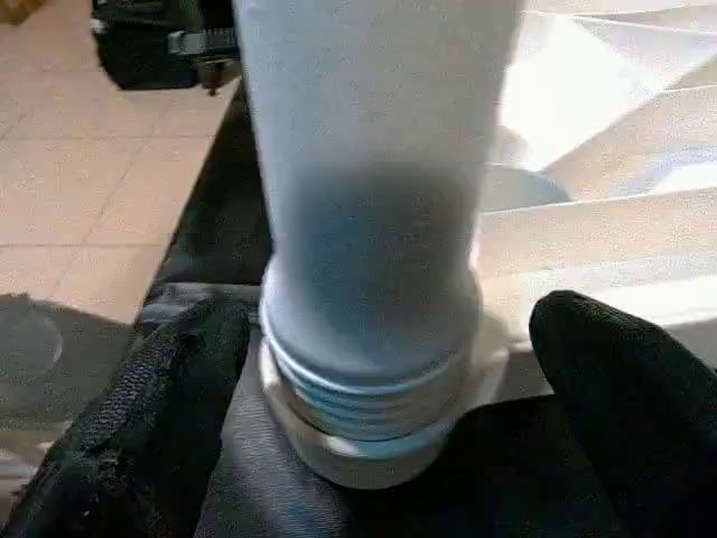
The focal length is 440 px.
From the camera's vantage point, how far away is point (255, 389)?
0.488 feet

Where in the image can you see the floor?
(78, 145)

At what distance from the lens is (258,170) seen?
230 mm

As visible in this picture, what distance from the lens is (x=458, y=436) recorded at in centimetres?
13.9
